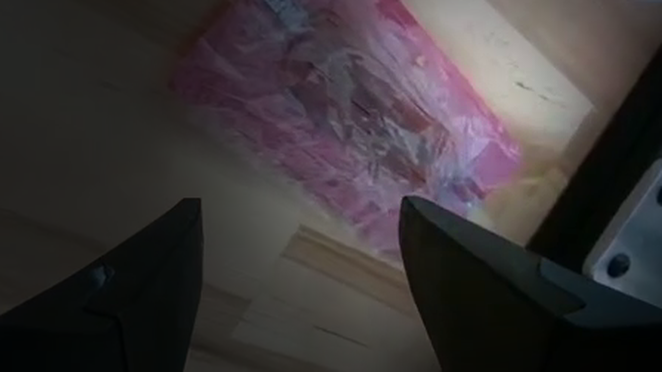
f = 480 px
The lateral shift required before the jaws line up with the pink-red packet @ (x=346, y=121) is 1.2 cm right.
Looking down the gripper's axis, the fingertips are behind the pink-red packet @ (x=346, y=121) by 3.8 cm.
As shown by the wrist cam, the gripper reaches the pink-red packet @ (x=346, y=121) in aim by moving up.
